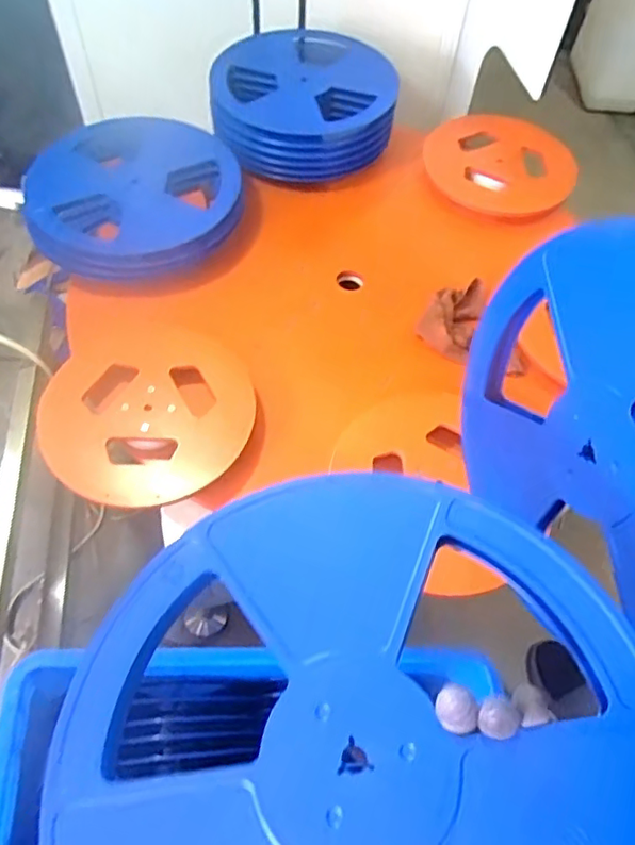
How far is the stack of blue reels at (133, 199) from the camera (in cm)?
101.3
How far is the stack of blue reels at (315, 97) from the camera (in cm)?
112.5
